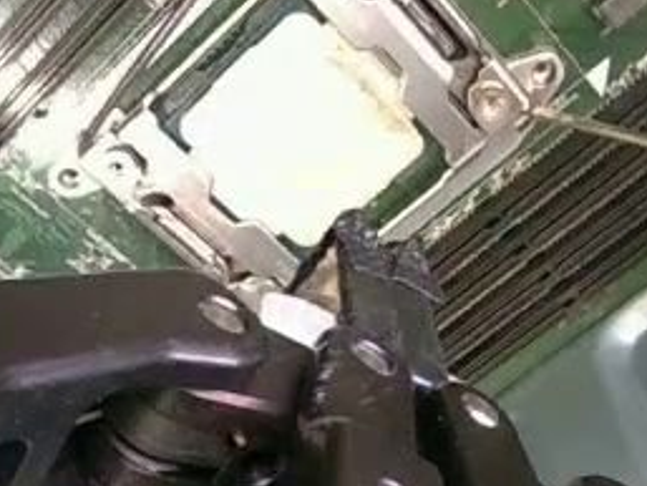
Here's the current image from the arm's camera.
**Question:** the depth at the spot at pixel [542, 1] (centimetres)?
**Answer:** 22

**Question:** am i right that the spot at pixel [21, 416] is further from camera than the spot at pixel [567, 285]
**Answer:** nope

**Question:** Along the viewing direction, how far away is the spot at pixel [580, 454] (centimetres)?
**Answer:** 23

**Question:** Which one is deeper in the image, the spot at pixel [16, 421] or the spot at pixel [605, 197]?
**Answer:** spot at pixel [605, 197]

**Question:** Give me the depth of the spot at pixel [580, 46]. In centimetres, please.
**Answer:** 22

